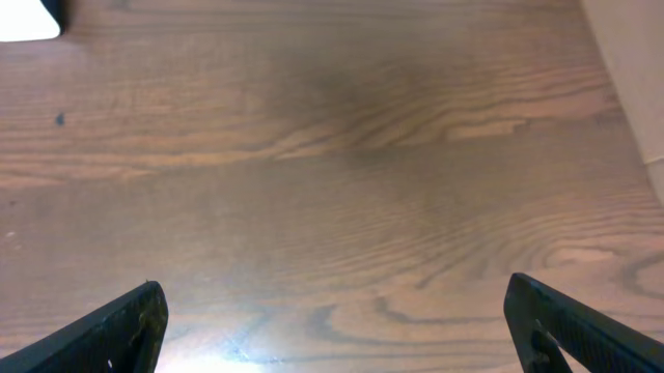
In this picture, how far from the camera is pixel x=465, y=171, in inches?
Roughly 16.9 in.
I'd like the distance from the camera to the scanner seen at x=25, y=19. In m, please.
The depth is 0.398 m.
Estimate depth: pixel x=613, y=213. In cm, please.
It's about 43.3 cm away.
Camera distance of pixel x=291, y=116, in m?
Maybe 0.428 m.
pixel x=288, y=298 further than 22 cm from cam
Yes.
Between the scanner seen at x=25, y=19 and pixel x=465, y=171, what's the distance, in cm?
Somewhere around 56.6 cm.
